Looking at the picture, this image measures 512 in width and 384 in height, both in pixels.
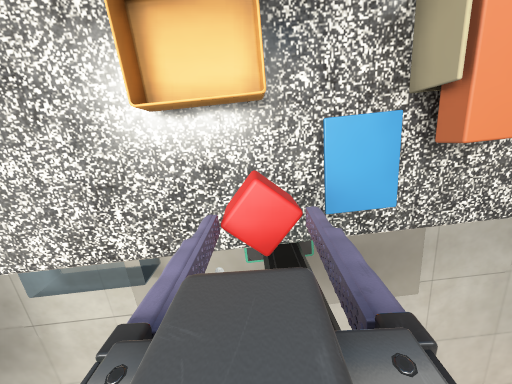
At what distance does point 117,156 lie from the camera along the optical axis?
1.199 feet

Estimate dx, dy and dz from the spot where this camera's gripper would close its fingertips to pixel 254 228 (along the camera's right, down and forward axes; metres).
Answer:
(-0.006, 0.006, -0.004)

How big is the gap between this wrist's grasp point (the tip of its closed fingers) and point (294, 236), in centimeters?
26.9

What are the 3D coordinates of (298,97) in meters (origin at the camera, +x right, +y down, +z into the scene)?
(0.073, -0.163, 0.352)

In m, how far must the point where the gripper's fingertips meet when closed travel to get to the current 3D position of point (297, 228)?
0.263

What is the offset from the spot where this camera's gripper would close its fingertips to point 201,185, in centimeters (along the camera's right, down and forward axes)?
(-10.7, -3.5, 21.7)

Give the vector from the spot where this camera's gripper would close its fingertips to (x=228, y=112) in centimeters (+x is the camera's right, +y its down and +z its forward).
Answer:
(-5.2, -16.0, 18.7)

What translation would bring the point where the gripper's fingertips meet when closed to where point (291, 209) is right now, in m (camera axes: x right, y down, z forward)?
(0.023, -0.009, -0.007)

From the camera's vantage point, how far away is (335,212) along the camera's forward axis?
15.68 inches

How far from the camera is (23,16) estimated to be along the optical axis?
310mm

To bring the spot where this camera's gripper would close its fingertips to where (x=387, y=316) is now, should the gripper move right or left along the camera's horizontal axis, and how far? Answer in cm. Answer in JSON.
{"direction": "right", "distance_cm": 3.8}

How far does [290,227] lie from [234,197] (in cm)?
5.9

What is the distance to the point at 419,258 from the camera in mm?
1473

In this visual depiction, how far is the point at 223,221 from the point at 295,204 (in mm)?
60

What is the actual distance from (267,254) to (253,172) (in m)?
0.073

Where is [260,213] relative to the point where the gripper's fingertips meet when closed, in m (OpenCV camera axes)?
(-0.001, -0.006, -0.007)

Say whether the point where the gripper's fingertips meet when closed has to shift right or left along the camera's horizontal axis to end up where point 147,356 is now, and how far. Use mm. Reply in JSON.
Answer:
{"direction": "left", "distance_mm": 22}

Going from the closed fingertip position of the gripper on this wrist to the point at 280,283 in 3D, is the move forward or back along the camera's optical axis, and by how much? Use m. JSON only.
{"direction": "back", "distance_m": 0.124}

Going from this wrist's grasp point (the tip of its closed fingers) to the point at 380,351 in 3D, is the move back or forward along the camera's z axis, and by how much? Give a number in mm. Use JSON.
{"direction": "back", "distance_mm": 118}

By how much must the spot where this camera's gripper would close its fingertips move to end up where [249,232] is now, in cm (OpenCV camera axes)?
(-1.0, 1.0, -0.3)
